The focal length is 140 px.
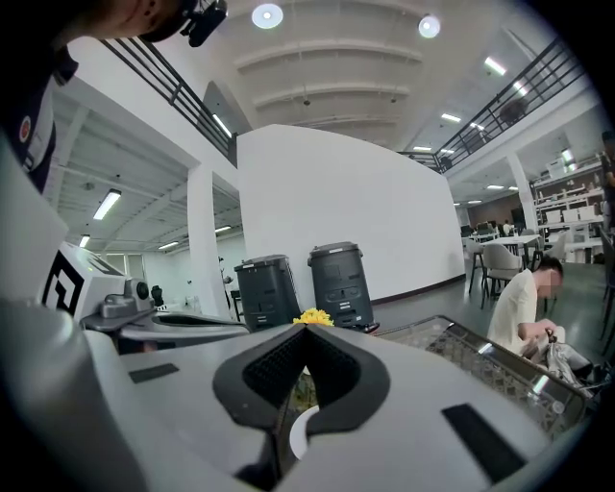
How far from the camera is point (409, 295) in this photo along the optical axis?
2015 mm

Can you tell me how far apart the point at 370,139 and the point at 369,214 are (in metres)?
5.665

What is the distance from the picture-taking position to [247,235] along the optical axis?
7.252 feet

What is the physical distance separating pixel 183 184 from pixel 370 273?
331.9cm

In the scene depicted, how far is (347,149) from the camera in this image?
2115mm

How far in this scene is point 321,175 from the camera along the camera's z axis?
212.9cm

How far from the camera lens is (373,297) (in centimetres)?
206.1

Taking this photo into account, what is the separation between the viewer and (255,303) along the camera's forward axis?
4.599 feet

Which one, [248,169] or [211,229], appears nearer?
[211,229]

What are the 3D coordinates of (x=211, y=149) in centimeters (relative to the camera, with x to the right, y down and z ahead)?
(-128.2, -134.8, 150.4)

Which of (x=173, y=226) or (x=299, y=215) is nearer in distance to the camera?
(x=299, y=215)

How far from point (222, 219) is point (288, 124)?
4.175m

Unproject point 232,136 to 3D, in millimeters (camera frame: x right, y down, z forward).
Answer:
(-1527, -2287, 2299)

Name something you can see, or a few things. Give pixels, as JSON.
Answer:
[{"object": "plate", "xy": [299, 433]}]

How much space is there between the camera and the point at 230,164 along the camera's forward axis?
197.3 centimetres

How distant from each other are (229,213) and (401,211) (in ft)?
11.957

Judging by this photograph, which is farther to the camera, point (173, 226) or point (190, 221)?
point (173, 226)

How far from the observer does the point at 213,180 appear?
168.4 cm
